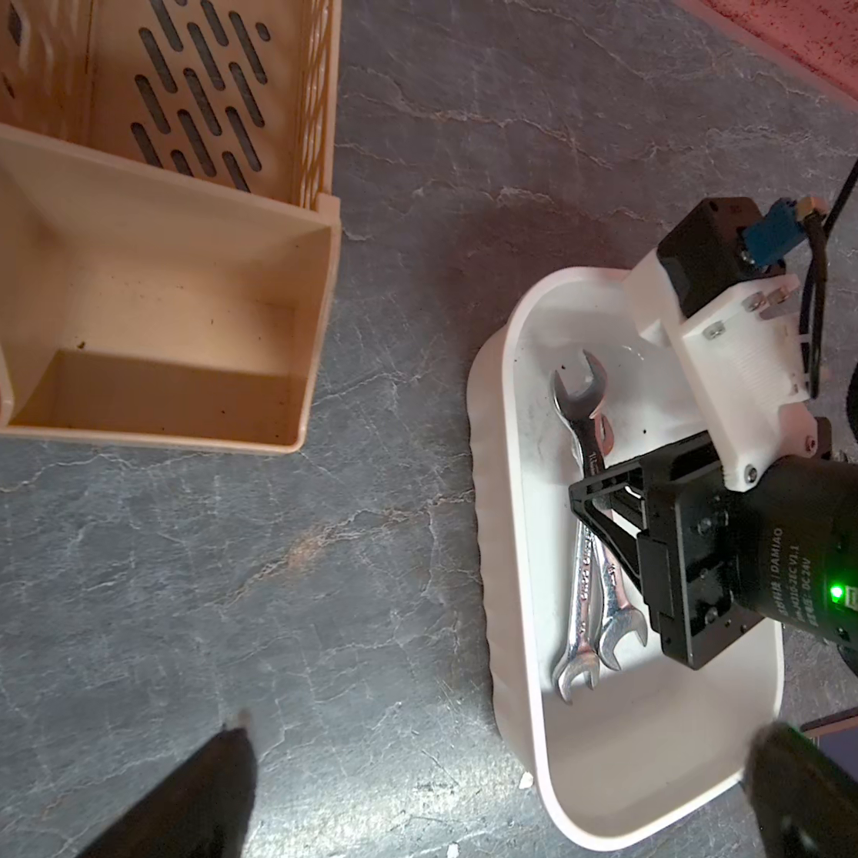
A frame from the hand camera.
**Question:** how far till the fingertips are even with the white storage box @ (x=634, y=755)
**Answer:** around 123 millimeters

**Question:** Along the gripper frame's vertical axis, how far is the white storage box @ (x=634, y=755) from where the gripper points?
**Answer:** 177 millimeters down

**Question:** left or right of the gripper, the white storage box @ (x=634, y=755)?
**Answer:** right

